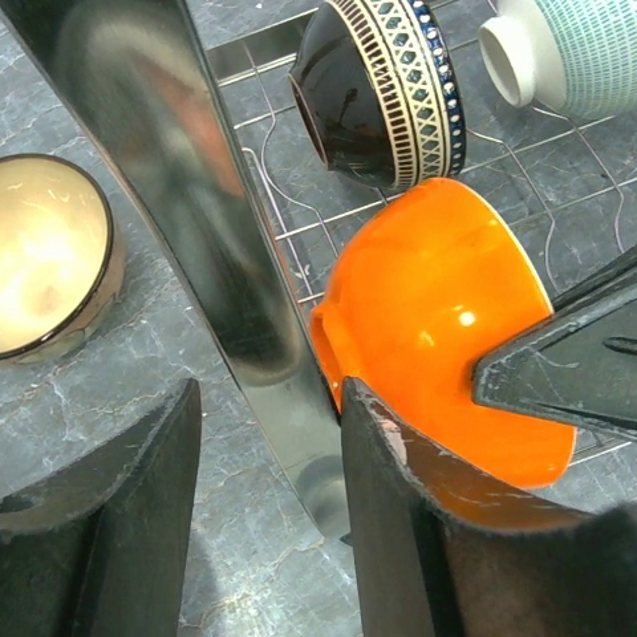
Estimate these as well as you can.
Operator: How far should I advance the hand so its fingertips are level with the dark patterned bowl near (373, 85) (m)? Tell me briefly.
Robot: 0.155 m forward.
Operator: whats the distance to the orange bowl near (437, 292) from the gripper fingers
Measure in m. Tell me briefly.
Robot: Around 0.061 m to the orange bowl near (437, 292).
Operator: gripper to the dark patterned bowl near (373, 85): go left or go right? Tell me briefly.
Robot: Looks like right.
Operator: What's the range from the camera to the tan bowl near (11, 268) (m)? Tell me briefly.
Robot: About 0.367 m from the camera.
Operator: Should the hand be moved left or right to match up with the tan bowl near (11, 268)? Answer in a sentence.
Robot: I'd say left.
